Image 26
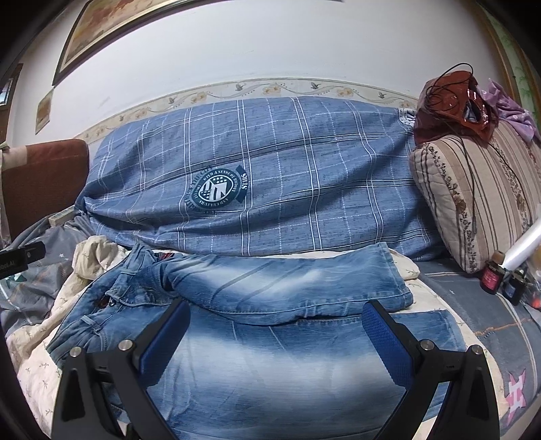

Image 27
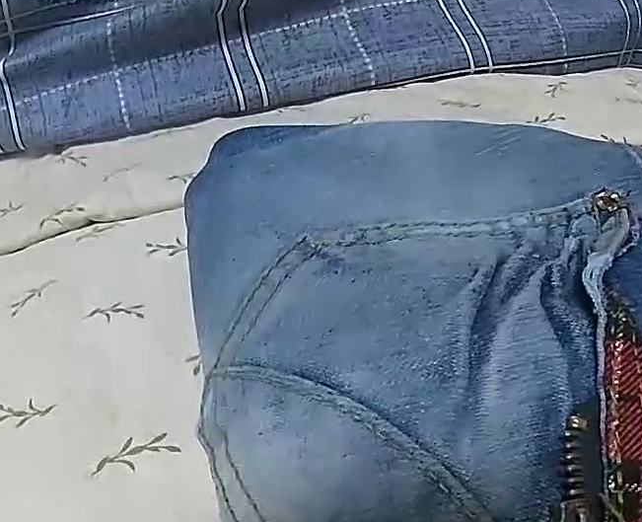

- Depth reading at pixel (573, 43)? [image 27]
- Around 42 centimeters.
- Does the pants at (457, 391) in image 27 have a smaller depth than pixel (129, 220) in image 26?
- Yes.
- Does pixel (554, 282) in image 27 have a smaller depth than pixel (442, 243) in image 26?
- Yes.
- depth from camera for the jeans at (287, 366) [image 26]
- Around 20 centimeters.
